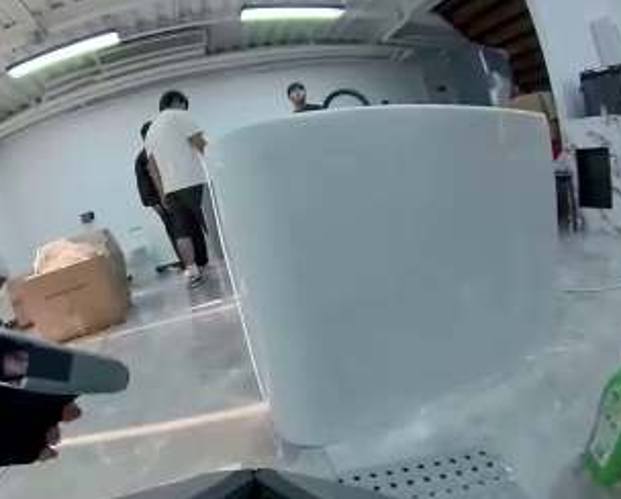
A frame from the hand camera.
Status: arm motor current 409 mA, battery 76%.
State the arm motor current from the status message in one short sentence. The arm motor current is 409 mA.
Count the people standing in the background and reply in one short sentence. There are three people in the background.
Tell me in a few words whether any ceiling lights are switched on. Yes, they are on.
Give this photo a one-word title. Workshop
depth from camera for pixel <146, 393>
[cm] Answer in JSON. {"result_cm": 79.4}
